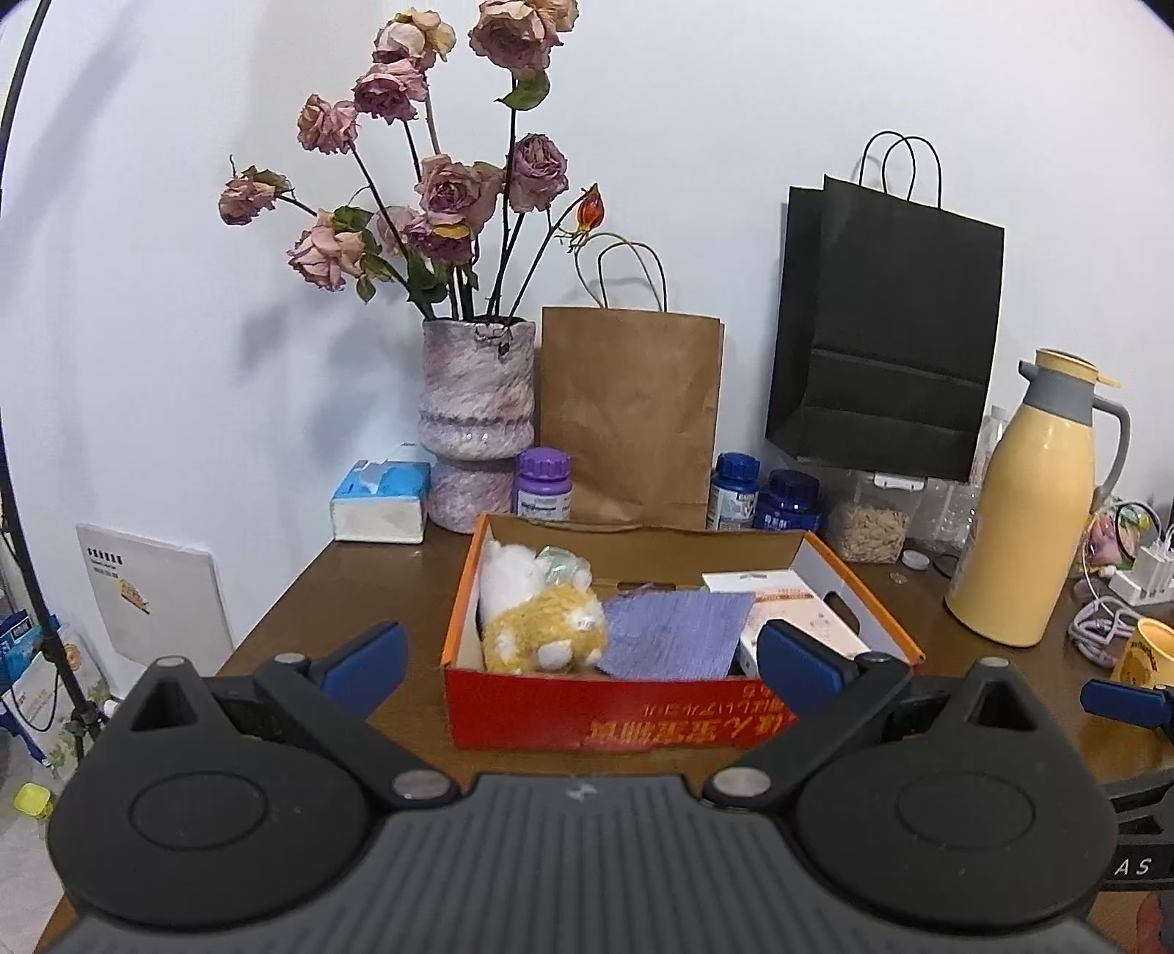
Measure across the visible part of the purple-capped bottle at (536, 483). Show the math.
Real size ~ 6.0 cm
Edge pixels: (515, 483), (571, 485)
Size in pixels = sqrt((571 - 515)**2 + (485 - 483)**2) = 56 px
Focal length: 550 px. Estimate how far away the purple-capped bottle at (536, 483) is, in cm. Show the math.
Distance from the camera = focal length * real size / size in pixels = 550 * 6.0 / 56 = 58.9 cm
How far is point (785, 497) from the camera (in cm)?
63.8
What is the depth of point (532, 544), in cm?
50.7
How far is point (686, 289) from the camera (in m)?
0.619
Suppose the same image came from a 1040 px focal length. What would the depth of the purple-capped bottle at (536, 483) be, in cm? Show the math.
Distance from the camera = focal length * real size / size in pixels = 1040 * 6.0 / 56 = 111.4 cm
